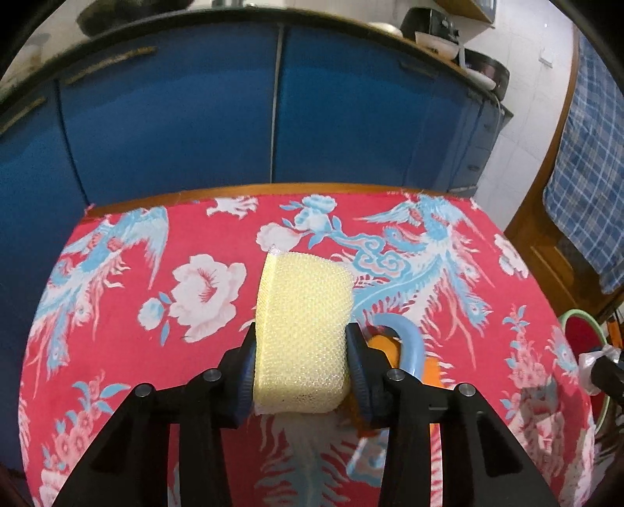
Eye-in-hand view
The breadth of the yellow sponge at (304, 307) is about four centimetres.
